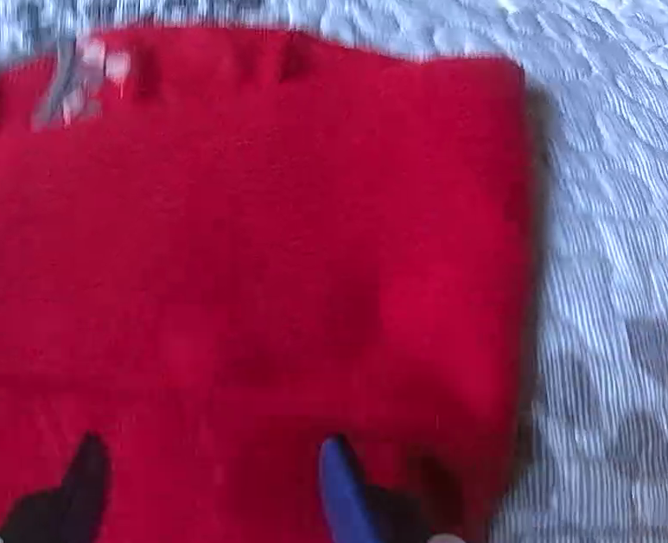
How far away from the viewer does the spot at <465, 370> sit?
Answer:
About 14.3 cm from the camera.
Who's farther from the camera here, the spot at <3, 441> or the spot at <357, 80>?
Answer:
Probably the spot at <357, 80>.
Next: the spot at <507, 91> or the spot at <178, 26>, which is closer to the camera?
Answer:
The spot at <507, 91> is the nearer one.
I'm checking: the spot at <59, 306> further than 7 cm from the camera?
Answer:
yes
